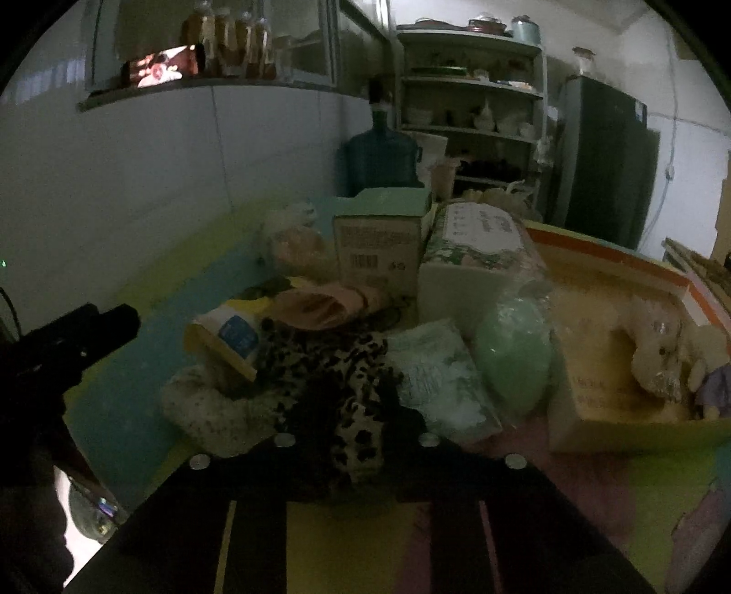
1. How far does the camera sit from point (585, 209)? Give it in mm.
1285 mm
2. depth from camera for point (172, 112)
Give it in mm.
277 mm
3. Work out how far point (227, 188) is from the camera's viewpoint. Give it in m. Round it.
0.45 m
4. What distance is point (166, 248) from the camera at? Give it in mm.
346 mm
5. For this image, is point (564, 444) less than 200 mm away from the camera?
yes
